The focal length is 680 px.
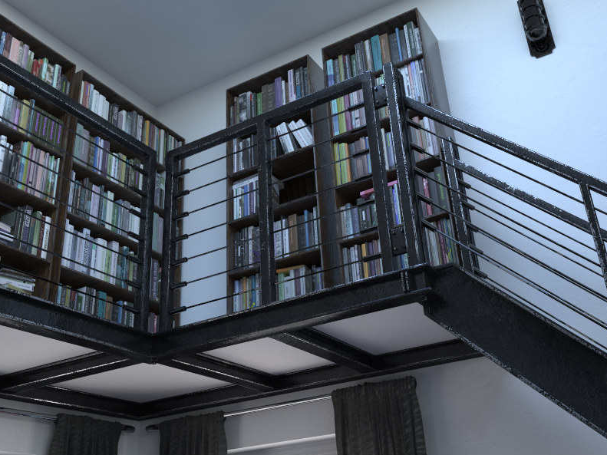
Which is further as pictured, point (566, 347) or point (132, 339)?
point (132, 339)

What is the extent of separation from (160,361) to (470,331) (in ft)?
4.07

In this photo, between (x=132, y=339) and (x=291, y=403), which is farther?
(x=291, y=403)

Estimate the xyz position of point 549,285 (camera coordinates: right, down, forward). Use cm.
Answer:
(104, 24, 287)

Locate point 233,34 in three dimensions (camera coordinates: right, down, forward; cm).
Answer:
(-42, -116, 406)

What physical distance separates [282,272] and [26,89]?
1551 mm

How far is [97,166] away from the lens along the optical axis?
12.0 feet

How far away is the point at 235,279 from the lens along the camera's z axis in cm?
348

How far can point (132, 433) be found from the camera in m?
3.63

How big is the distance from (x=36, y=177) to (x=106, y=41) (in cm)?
120

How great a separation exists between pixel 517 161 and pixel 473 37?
2.58 feet

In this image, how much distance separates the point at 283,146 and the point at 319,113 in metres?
0.26

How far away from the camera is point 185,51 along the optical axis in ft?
13.7

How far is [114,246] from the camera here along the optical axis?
11.8 feet

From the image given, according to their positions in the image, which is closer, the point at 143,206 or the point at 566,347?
the point at 566,347

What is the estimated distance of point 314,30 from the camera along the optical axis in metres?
4.06

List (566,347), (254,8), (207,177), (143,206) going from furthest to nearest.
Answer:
(207,177), (254,8), (143,206), (566,347)

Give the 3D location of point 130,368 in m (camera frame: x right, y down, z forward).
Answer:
(-0.77, 0.63, 3.06)

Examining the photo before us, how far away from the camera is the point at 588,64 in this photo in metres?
3.12

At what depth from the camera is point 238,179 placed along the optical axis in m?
3.72

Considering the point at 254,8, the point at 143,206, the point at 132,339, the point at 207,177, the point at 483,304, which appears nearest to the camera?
the point at 483,304

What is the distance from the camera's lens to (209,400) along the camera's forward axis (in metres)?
3.52

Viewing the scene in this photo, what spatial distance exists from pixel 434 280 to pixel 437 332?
66 cm
